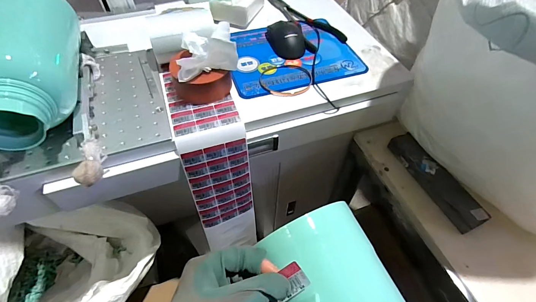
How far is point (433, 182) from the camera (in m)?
0.504
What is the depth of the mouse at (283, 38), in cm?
59.0
